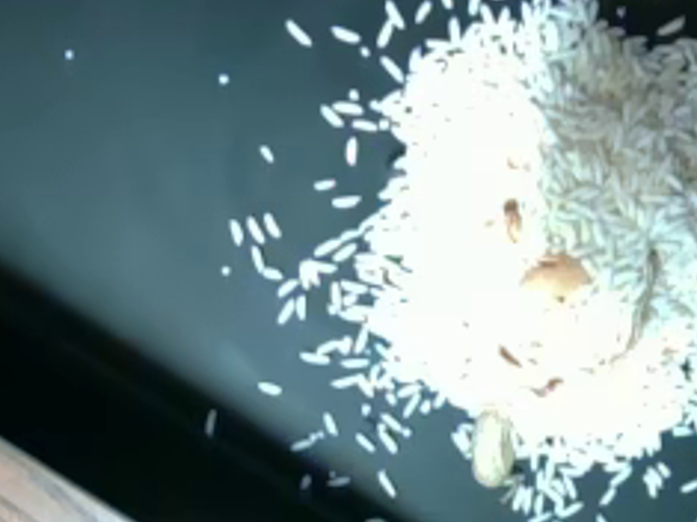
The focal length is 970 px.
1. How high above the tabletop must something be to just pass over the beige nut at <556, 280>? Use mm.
around 19 millimeters
